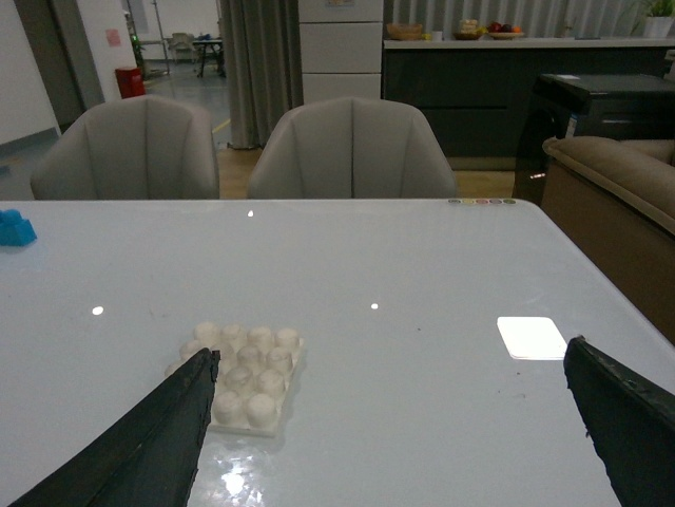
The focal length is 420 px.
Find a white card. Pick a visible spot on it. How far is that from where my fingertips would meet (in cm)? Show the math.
Where the fingertips would meet: at (370, 353), depth ≈ 10.0 cm
White card: at (532, 337), depth ≈ 51.0 cm
Ahead = object depth - fingertip depth = 51.0 - 10.0 = 41.0 cm
Right of the fingertips ≈ 22.9 cm
Down from the fingertips ≈ 7.4 cm
Straight-line distance = √(ahead² + right² + down²) = √(41.0² + 22.9² + 7.4²) = 47.5 cm
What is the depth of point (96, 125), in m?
1.050
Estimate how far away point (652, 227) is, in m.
1.122
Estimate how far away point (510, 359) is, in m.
0.477
